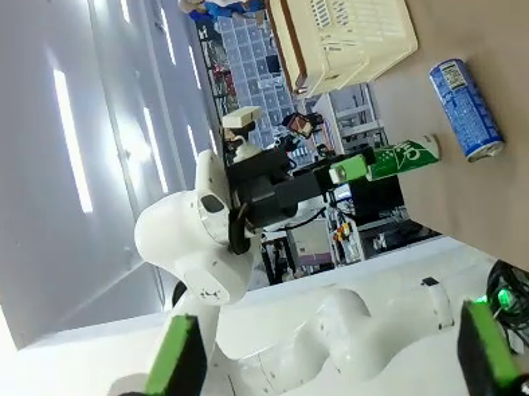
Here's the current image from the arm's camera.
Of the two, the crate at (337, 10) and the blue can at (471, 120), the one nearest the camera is the blue can.
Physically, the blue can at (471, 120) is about 12.9 cm in length.
